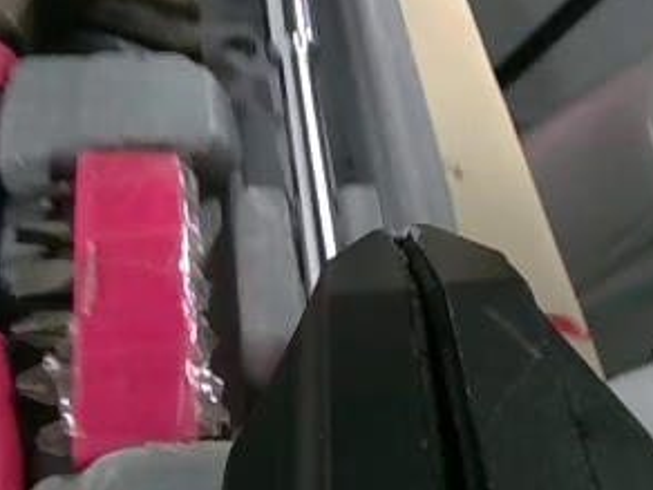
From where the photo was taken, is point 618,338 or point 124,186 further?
point 618,338

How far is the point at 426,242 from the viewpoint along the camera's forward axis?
3.45 inches

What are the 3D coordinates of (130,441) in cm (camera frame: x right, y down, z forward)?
(-2.4, 2.4, 11.0)

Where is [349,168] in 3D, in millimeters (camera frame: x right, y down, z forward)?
(4, -12, 143)

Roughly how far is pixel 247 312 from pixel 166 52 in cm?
5.5

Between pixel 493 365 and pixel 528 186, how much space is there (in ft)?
0.320

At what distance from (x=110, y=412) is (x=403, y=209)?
53 mm

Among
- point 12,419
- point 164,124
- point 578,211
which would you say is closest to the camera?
point 12,419

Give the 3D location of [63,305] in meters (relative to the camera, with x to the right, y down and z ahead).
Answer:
(-0.036, 0.008, 0.122)

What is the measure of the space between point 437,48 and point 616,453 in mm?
123

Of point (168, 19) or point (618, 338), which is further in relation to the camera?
point (618, 338)

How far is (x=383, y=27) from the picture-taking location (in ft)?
0.505

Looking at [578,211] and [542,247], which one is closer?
[542,247]

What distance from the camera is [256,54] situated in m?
0.158

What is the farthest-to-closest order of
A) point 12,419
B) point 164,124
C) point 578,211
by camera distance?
1. point 578,211
2. point 164,124
3. point 12,419

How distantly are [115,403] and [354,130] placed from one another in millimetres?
60

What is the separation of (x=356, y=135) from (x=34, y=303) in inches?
2.25

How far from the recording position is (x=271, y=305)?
12.5 centimetres

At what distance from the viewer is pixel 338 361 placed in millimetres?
70

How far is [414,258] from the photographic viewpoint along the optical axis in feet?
0.283

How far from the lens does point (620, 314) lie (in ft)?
0.995

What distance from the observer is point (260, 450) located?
6.6 cm

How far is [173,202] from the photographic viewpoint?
129mm
